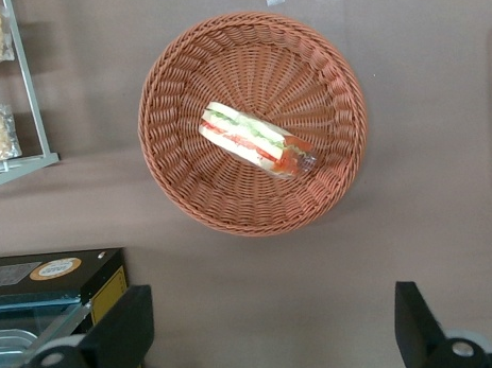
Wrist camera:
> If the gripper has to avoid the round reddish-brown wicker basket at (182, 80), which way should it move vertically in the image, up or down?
Down
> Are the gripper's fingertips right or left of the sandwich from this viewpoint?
Right
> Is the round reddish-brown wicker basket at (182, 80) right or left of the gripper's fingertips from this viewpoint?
Left
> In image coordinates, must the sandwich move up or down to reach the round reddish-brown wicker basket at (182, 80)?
Up
